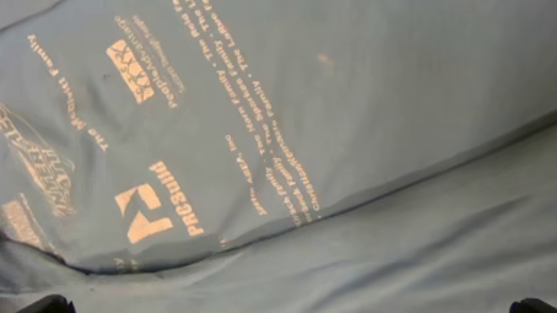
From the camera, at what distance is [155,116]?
11.90 inches

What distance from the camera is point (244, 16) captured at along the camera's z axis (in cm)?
25.4

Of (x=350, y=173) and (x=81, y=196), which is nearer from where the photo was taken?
(x=350, y=173)

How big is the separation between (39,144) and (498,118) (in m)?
0.315

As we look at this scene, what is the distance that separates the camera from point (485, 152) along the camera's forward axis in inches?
9.00

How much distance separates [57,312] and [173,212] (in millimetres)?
237

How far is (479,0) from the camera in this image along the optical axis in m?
0.205

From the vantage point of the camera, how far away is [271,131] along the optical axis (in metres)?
0.271

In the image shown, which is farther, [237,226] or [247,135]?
[237,226]

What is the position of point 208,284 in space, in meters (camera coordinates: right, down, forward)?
(-0.049, 0.090, 0.334)

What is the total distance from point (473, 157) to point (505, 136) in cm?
1.8

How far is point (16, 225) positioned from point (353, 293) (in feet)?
0.968

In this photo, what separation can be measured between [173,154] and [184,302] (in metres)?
0.118

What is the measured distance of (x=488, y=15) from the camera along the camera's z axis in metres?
0.205

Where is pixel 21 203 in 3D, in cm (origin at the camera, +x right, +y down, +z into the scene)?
(-21.2, 3.9, 39.2)

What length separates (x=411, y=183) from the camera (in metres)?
0.248

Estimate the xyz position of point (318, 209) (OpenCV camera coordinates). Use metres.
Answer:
(0.023, 0.031, 0.276)

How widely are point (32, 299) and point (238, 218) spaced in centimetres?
25.5

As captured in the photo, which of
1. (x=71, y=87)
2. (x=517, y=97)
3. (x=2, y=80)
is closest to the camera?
(x=517, y=97)

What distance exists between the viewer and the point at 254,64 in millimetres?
261

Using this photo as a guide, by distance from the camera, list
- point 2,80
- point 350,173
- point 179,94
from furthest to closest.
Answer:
point 2,80 > point 179,94 > point 350,173

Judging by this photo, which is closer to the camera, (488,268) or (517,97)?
(517,97)

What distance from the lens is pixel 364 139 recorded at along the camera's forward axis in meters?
0.249
